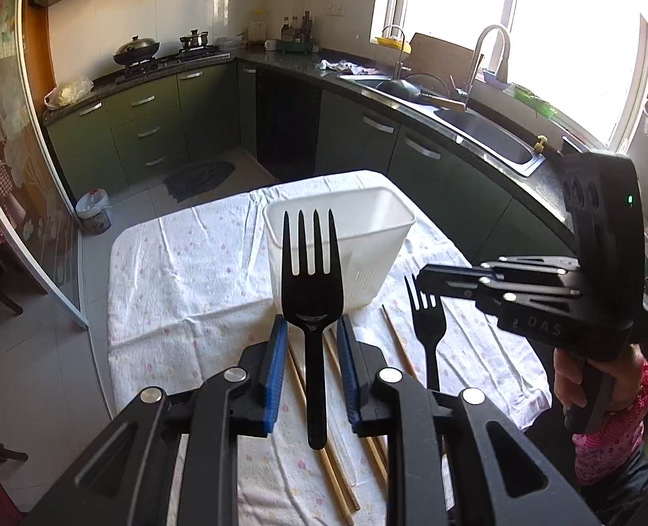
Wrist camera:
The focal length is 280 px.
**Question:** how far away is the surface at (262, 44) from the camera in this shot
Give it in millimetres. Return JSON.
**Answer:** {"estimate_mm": 1646}

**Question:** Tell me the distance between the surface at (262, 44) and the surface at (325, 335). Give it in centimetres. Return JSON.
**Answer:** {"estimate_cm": 229.9}

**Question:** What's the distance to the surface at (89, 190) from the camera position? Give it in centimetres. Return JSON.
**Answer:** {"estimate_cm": 124.3}

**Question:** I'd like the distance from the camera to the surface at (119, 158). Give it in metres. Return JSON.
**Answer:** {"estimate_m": 1.277}

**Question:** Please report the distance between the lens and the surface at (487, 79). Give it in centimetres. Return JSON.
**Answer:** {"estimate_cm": 81.9}

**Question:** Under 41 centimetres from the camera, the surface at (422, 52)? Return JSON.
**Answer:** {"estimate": false}

